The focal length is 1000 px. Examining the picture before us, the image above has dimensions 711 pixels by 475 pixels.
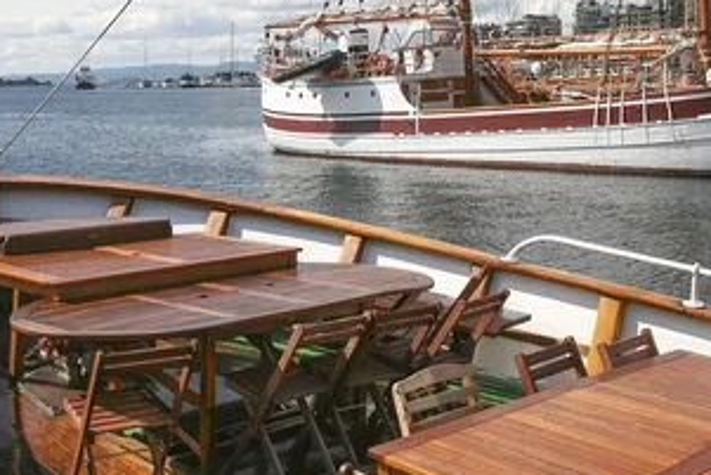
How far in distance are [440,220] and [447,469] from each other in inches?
1083

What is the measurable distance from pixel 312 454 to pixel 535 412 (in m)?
2.52

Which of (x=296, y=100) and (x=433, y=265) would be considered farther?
(x=296, y=100)

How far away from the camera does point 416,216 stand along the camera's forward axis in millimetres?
31784

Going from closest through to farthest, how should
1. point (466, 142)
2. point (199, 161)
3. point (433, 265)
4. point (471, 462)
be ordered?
1. point (471, 462)
2. point (433, 265)
3. point (466, 142)
4. point (199, 161)

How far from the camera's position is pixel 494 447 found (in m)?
3.59

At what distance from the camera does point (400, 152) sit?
46.7 meters

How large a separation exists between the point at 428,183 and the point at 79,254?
33.5 meters

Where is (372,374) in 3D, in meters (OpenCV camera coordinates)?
(0.09, 0.78, 5.82)

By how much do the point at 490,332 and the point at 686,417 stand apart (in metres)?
2.85

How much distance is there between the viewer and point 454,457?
3.50 metres

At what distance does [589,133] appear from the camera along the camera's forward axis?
40.7 m

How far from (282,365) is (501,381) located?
8.72 ft

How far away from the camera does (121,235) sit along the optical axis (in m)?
7.47

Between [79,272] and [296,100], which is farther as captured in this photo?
[296,100]

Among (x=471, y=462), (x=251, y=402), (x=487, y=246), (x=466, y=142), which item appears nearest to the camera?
(x=471, y=462)

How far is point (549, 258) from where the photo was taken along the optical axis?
931 inches

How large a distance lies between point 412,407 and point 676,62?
4239 centimetres

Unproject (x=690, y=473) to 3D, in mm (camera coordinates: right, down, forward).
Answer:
(1096, 766, 3376)

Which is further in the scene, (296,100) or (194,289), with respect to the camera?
(296,100)

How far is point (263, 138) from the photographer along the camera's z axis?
227ft

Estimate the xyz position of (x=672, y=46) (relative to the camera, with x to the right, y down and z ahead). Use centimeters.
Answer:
(1351, -817, 4239)

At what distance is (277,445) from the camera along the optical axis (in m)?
6.33
